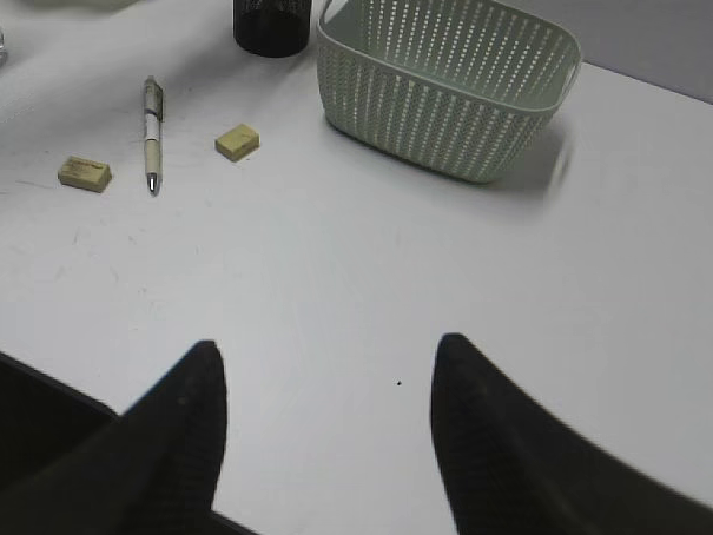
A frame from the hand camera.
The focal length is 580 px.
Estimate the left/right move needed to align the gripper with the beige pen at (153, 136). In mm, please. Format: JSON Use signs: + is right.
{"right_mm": -139}
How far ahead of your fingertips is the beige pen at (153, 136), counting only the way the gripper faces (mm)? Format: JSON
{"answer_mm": 379}
